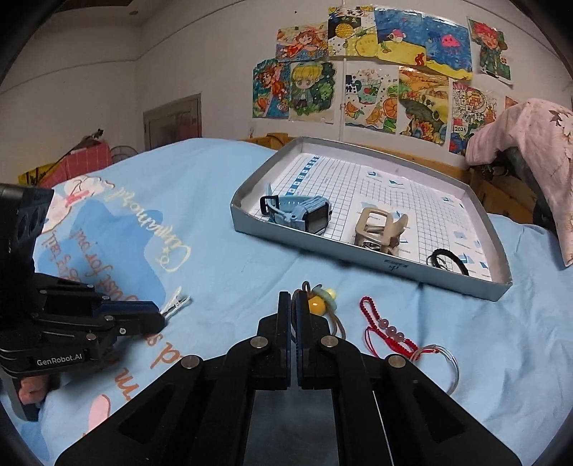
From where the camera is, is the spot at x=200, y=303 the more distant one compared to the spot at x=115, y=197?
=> No
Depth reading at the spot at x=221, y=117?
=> 125.7 cm
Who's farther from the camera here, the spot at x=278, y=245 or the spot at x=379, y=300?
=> The spot at x=278, y=245
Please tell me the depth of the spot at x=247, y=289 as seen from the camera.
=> 18.9 cm
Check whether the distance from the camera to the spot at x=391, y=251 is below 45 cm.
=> Yes
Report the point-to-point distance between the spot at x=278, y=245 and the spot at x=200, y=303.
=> 10.4 cm
